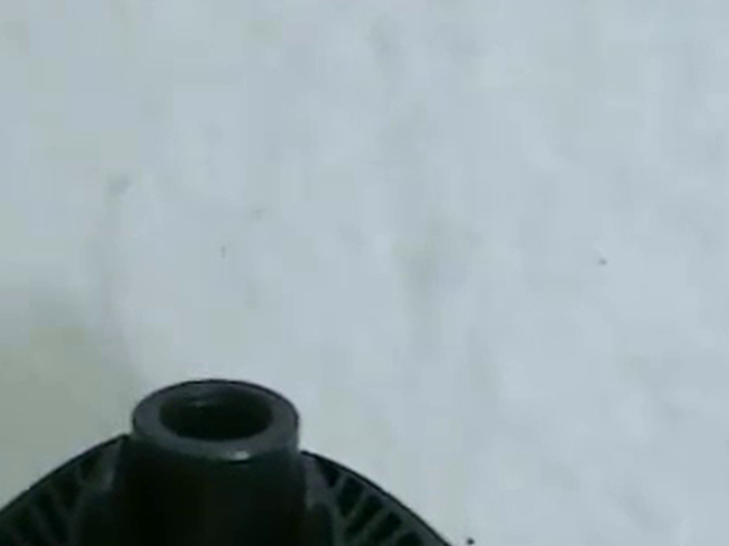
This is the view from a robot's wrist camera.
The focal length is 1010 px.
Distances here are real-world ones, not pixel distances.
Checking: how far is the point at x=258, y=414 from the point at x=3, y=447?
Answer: Looks like 6.4 centimeters.
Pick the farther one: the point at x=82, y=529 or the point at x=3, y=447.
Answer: The point at x=3, y=447 is the more distant one.
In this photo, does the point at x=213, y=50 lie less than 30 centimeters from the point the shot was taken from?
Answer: yep
